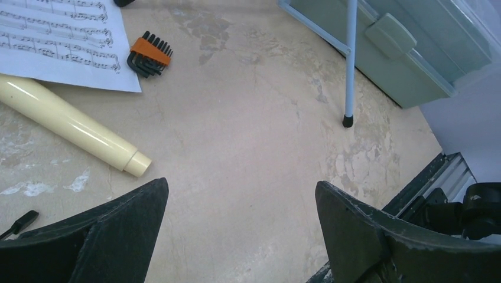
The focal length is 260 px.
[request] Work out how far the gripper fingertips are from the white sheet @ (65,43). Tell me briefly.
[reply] Around 29.3 cm to the white sheet.
